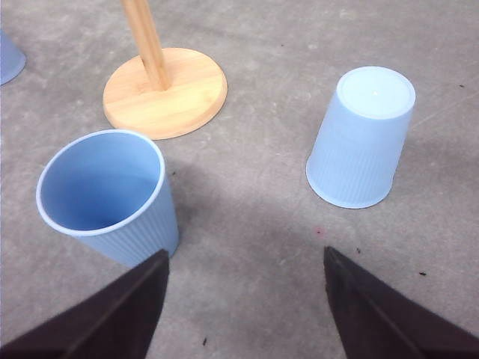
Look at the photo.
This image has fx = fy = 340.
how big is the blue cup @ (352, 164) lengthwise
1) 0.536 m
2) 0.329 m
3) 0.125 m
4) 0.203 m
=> 3)
